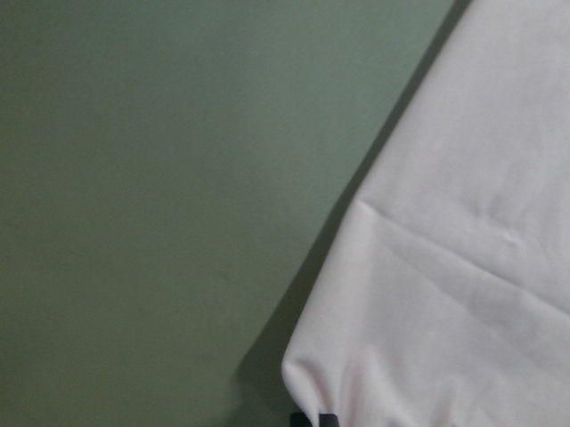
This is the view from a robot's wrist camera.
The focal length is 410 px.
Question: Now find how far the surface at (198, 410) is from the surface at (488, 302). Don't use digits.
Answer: Five inches

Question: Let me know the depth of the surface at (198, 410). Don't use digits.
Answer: Seven inches

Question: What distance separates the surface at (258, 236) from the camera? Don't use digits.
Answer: Seven inches

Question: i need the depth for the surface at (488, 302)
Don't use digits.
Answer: Seven inches

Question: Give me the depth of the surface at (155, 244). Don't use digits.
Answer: Seven inches

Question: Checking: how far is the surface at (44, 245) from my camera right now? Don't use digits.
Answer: Seven inches

